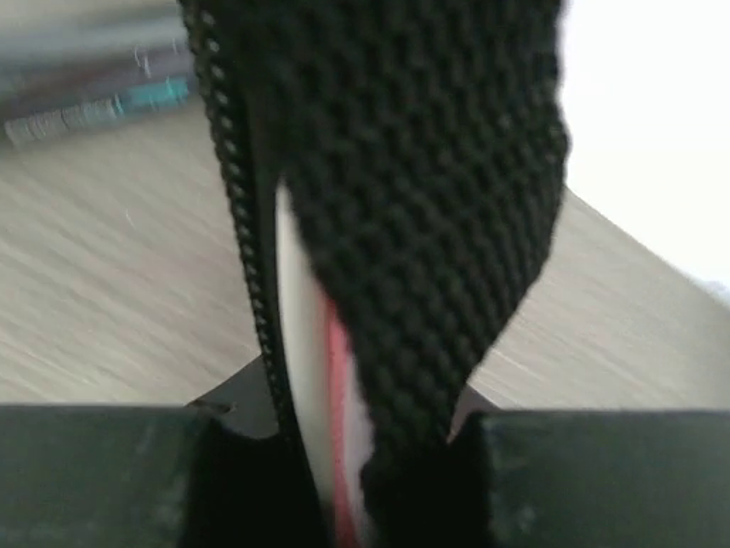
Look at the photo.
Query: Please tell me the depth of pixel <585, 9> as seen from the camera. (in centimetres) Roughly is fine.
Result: 43 cm
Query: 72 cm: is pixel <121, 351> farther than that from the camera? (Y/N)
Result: N
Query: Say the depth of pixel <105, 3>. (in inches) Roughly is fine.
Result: 16 in
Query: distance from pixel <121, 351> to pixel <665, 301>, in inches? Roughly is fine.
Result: 20 in
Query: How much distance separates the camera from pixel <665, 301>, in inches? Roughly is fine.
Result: 22 in
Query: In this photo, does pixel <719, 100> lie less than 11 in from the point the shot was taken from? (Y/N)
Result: N
